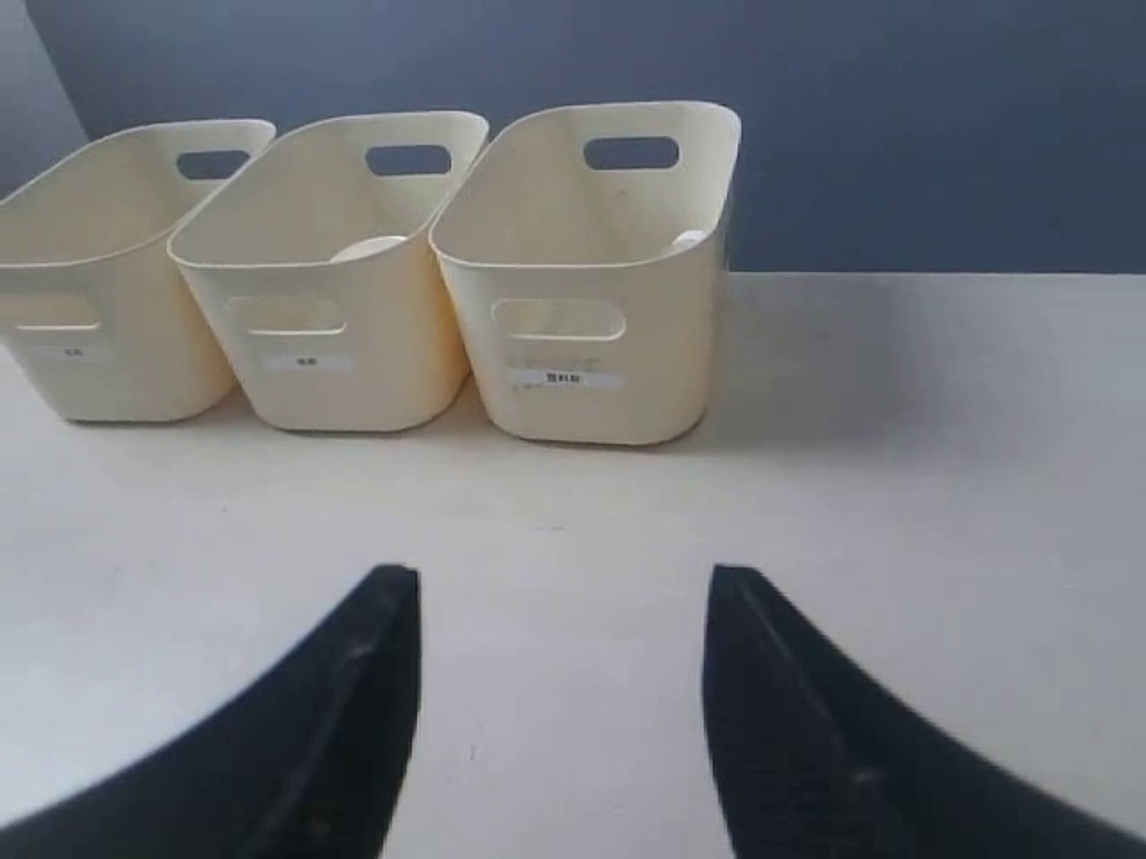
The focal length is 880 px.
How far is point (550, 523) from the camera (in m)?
0.53
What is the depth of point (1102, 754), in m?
0.38
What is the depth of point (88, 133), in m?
1.24
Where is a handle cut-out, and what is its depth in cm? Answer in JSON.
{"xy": [269, 314], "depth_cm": 57.2}
